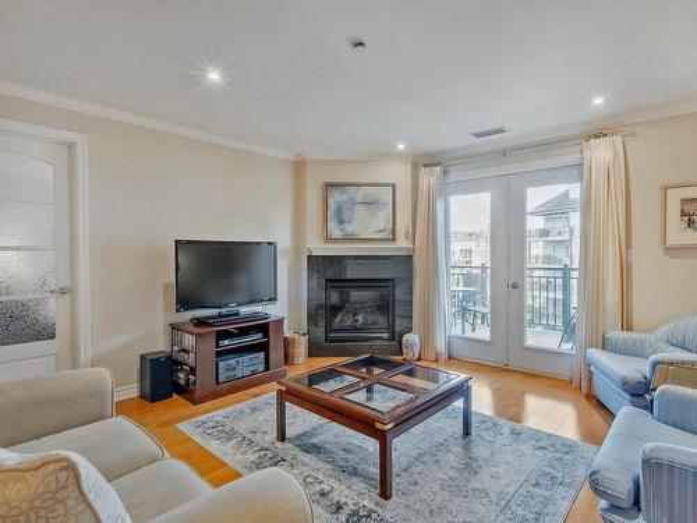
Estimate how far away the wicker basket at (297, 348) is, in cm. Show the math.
Endpoints: (295, 331), (295, 365)
Physical size ~ 39.1 cm
Apparent size = 365 - 331 = 34 px
Focal length ~ 380 px
Depth = focal length * physical size / apparent size = 380 * 39.1 / 34 = 437.0 cm
